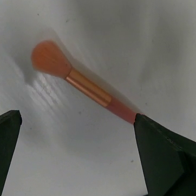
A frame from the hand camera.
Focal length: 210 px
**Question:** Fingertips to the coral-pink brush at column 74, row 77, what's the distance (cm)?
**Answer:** 2.8

